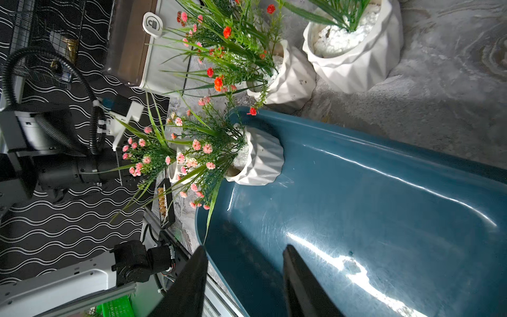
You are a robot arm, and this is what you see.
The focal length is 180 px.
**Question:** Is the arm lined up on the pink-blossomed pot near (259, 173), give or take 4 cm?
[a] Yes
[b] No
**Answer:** b

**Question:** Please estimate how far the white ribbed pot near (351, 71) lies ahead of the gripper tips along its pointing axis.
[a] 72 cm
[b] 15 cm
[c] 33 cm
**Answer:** b

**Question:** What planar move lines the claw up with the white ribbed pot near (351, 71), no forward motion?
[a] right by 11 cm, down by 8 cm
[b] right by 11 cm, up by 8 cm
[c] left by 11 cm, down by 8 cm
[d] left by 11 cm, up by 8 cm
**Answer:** b

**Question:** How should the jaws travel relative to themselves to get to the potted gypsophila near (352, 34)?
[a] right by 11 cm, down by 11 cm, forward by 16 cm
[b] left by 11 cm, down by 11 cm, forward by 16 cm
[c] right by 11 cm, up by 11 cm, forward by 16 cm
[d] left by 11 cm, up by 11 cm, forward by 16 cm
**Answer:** c

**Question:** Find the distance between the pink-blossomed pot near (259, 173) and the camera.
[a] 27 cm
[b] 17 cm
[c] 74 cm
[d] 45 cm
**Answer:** a

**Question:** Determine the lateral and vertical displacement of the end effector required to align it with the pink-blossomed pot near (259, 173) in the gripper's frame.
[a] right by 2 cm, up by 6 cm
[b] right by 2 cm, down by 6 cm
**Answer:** b

